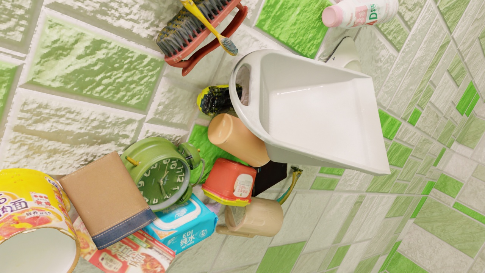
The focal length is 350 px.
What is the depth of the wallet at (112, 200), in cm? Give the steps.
Endpoints: (87, 164), (129, 235)
Physical size ≈ 11.5 cm
Size in pixels = √((129 − 87)² + (235 − 164)²) = 82 px
Depth = focal length × physical size / size in pixels = 350 × 11.5 / 82 = 49.1 cm
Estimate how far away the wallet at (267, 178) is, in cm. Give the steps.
Endpoints: (251, 195), (287, 163)
Physical size ≈ 11.1 cm
Size in pixels = √((287 − 251)² + (195 − 163)²) = 48 px
Depth = focal length × physical size / size in pixels = 350 × 11.1 / 48 = 80.9 cm
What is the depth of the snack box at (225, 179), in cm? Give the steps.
Endpoints: (202, 185), (251, 200)
Physical size ≈ 10.0 cm
Size in pixels = √((251 − 202)² + (200 − 185)²) = 51 px
Depth = focal length × physical size / size in pixels = 350 × 10.0 / 51 = 68.6 cm
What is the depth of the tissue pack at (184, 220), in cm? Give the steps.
Endpoints: (142, 229), (217, 217)
Physical size ≈ 13.3 cm
Size in pixels = √((217 − 142)² + (229 − 217)²) = 76 px
Depth = focal length × physical size / size in pixels = 350 × 13.3 / 76 = 61.2 cm
